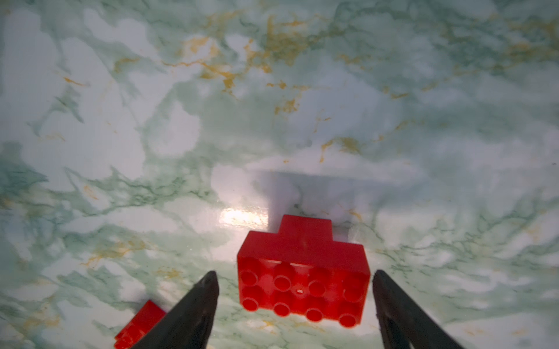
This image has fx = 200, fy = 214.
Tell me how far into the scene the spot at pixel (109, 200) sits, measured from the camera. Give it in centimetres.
14.4 cm
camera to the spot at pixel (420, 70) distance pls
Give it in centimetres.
9.4 cm
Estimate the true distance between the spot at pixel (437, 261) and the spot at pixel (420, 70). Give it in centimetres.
10.8 cm
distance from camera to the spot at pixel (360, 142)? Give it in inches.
4.3 in
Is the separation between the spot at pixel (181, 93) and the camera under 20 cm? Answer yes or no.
yes
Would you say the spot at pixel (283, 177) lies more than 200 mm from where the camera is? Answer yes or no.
no
